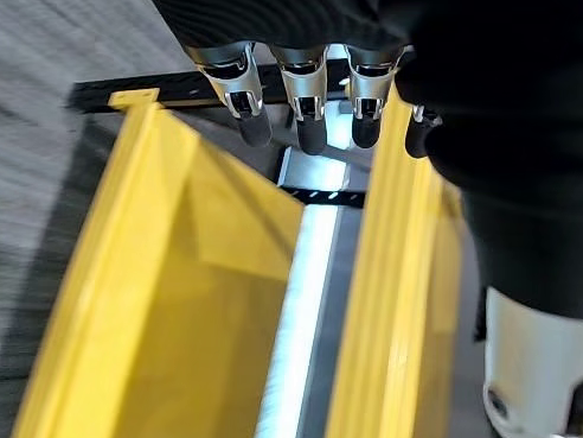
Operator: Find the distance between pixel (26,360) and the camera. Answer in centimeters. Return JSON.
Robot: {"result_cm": 54.3}
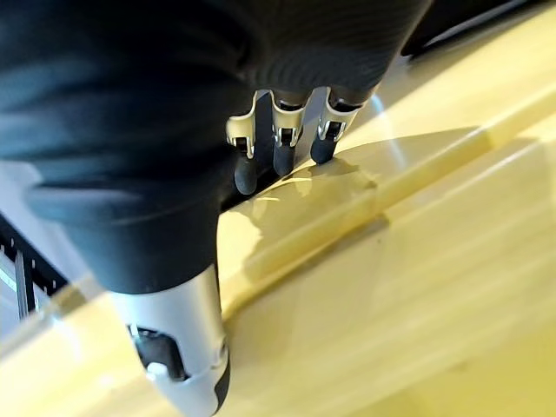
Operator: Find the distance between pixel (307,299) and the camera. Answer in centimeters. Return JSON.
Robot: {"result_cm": 9.1}
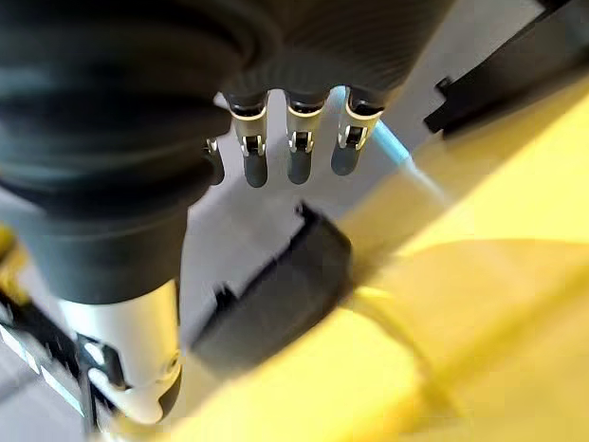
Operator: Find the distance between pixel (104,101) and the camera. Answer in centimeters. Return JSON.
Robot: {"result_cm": 4.4}
